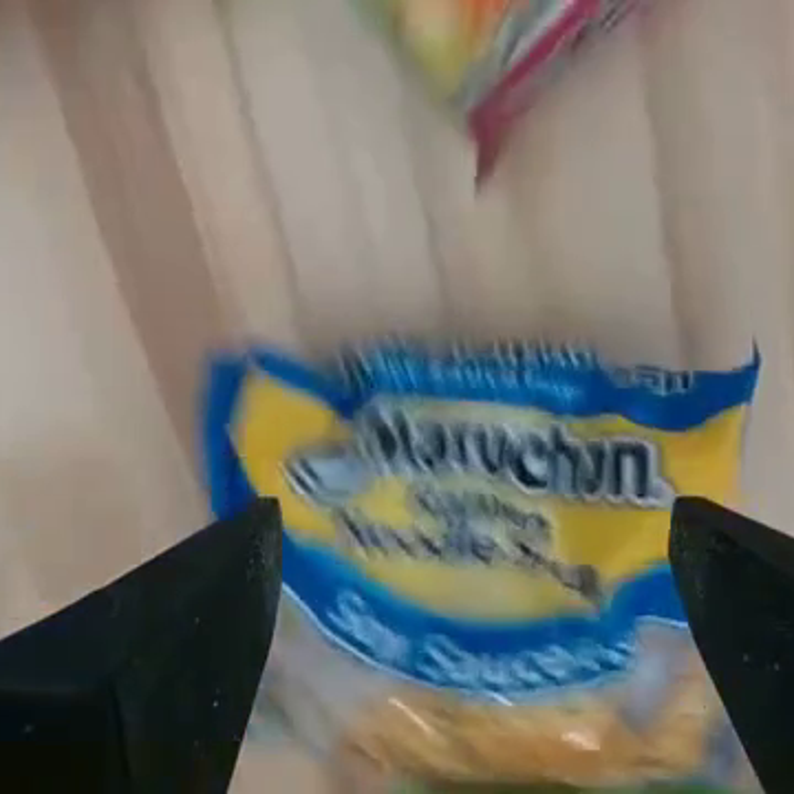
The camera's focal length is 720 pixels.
Along the tool axis, the blue-and-yellow Maruchan packet at (x=475, y=466) sits beyond the tool tip by 0.067 m.
